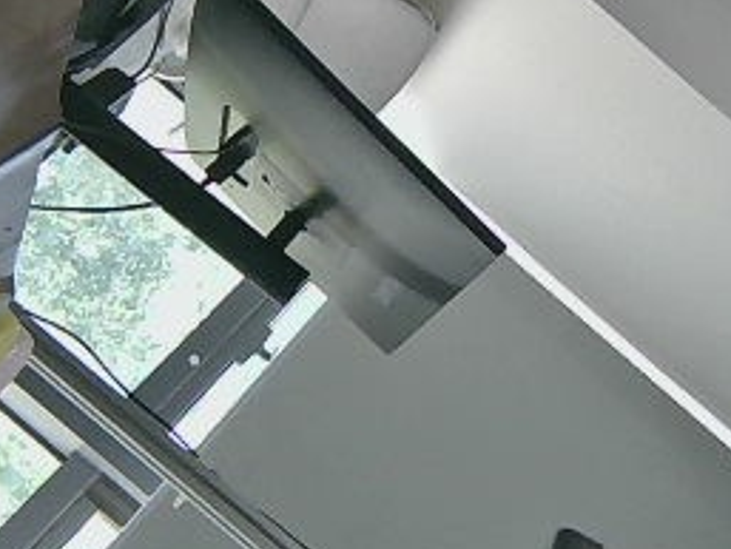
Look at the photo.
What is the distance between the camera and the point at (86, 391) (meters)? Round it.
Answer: Around 1.38 m.
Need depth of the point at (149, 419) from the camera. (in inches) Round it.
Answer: Roughly 55 in.
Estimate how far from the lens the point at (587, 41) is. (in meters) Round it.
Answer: I'd estimate 2.39 m.
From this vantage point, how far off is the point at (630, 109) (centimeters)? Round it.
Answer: Somewhere near 245 cm.
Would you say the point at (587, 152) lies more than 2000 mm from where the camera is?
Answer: yes
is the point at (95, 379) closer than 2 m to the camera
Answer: yes
